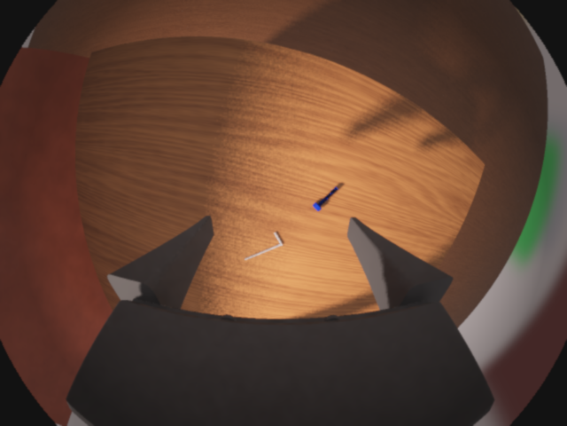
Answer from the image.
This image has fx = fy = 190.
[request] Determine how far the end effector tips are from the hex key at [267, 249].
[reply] 13.5 cm.
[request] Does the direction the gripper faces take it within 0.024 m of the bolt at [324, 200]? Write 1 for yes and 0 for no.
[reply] 0
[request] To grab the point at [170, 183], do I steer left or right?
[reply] Left.
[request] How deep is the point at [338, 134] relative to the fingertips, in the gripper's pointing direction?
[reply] 10.8 cm.
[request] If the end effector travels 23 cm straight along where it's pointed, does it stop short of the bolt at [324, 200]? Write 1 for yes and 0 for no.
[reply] 0
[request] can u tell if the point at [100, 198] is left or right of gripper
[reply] Left.
